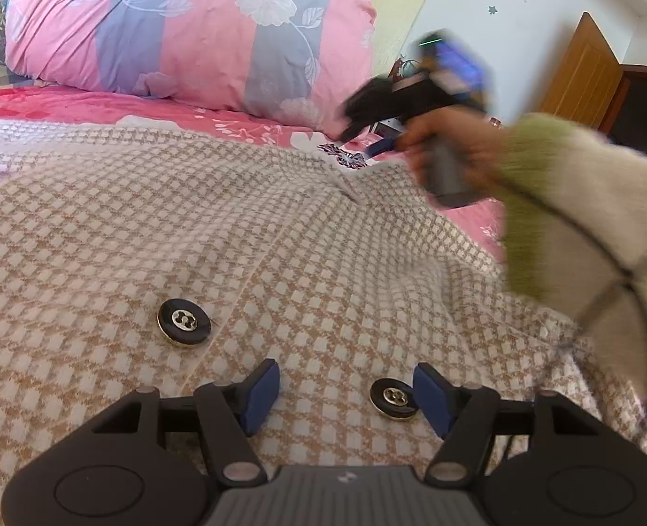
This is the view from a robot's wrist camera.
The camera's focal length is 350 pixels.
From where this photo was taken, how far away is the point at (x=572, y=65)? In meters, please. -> 1.628 meters
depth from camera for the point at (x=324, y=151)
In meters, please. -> 0.674 meters
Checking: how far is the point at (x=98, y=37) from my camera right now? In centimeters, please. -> 41.8 centimeters
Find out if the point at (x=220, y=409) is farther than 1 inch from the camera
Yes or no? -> yes
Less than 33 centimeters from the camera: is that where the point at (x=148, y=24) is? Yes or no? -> no
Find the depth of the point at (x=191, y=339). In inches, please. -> 5.8 inches
